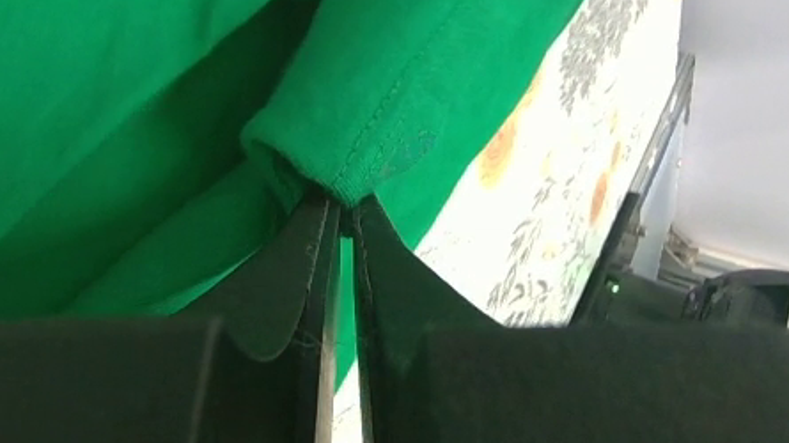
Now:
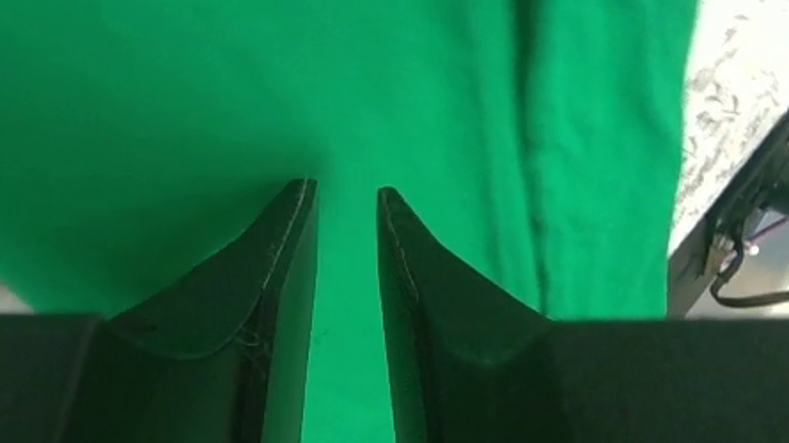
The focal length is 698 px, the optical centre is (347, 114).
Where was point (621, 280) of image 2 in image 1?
out of view
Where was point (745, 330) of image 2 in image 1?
on the gripper
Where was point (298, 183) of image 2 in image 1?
moved
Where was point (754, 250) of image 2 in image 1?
hidden
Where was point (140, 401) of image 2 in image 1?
on the gripper
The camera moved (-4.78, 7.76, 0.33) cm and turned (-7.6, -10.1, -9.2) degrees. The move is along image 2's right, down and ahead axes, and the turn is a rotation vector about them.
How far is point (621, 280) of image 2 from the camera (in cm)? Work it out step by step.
In image 1: out of view, so can't triangulate
Depth ≈ 35.0 cm
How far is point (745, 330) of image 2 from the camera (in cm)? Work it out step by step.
In image 1: it moves with the camera, so can't triangulate
Depth ≈ 3.3 cm
